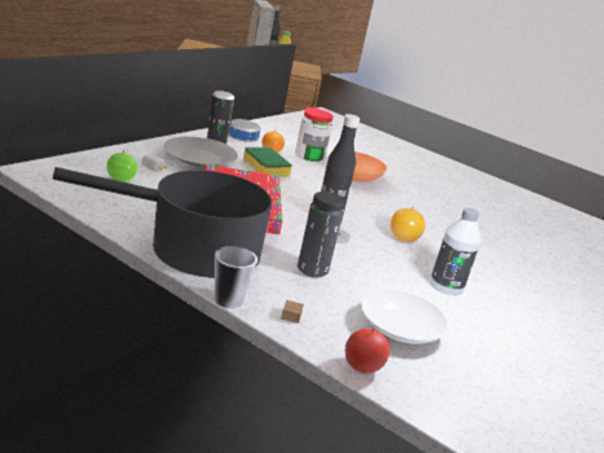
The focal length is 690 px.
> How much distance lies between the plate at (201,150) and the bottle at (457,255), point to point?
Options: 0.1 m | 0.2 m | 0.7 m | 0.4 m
0.7 m
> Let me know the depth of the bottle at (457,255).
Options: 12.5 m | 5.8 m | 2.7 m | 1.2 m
1.2 m
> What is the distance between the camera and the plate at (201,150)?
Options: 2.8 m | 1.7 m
1.7 m
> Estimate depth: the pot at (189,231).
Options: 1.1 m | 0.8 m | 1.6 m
1.1 m
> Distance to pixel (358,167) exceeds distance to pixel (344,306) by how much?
0.6 m
